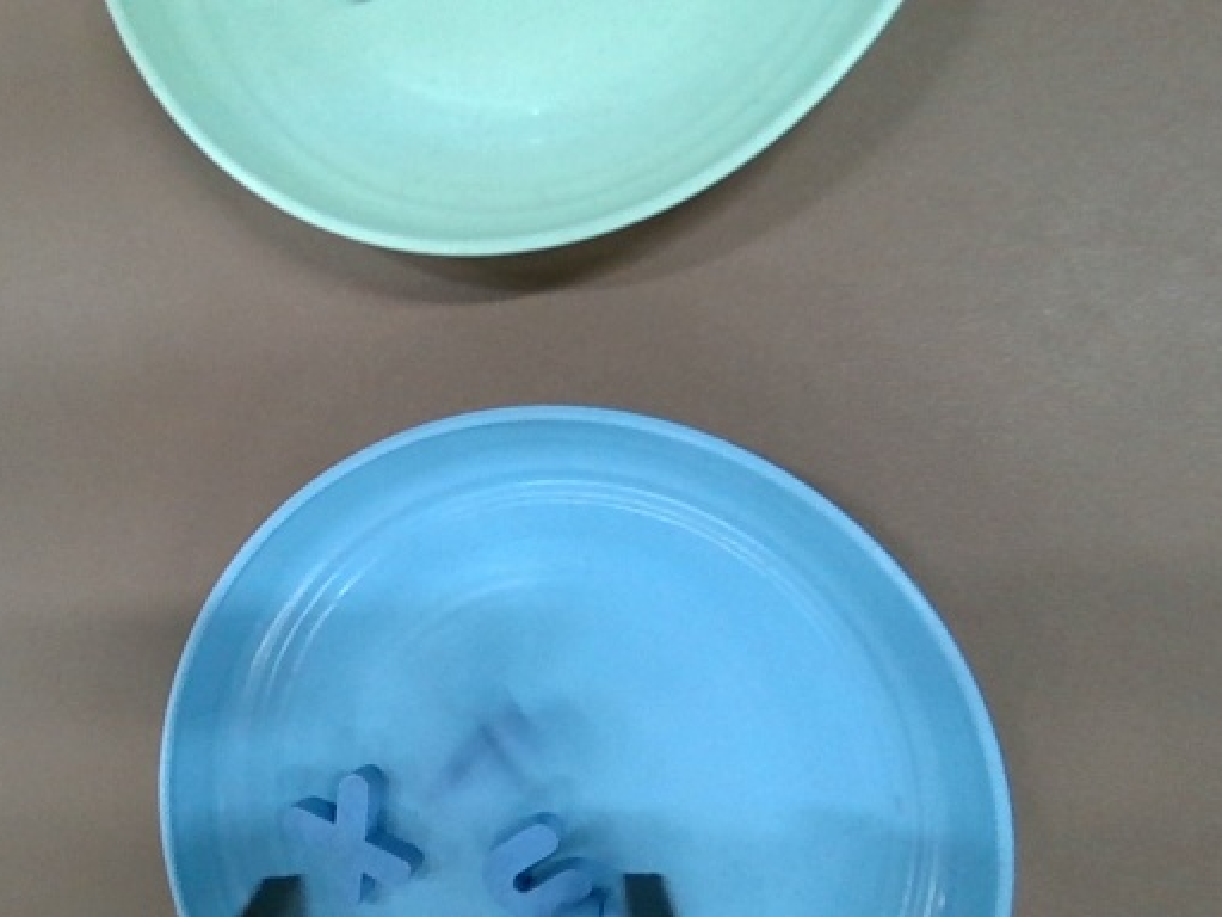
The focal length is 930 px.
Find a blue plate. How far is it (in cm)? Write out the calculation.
Pixel: (595, 619)
Opposite edges: (173, 882), (957, 651)
Span in the image = sqrt((957 - 173)^2 + (882 - 651)^2) = 817 px
Real span: about 19.6 cm
Depth = focal length * real span / span in the image = 930 * 19.6 / 817 = 22.3 cm
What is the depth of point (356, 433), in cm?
24.0
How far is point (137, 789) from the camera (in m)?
0.266
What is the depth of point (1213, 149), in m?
0.193
